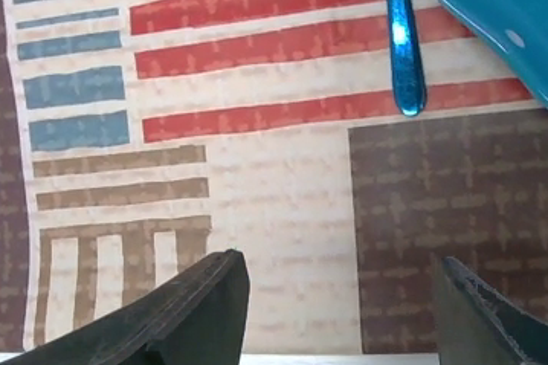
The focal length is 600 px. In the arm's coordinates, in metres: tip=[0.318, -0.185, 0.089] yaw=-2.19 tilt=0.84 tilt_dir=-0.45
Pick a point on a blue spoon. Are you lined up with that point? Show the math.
Blue spoon: pixel (406, 54)
Where the gripper would land if lowered straight down: (376, 228)
Offset right in the image ≈ 0.011 m
Offset up in the image ≈ 0.063 m
Image right, in the arm's axes = (cos(yaw), sin(yaw)) = (cos(-2.19), sin(-2.19)) = (-0.580, -0.814)
Image up, in the arm's axes = (-sin(yaw), cos(yaw)) = (0.814, -0.580)
Move = offset right * image right + offset up * image up = 0.011 * (-0.580, -0.814) + 0.063 * (0.814, -0.580) = (0.045, -0.045) m
Goal = tip + move = (0.318, -0.185) + (0.045, -0.045) = (0.363, -0.230) m
Distance to move = sqrt(0.045^2 + (-0.045)^2) = 0.064 m
Lined up (within 0.02 m)? 0.064 >= 0.02, so no
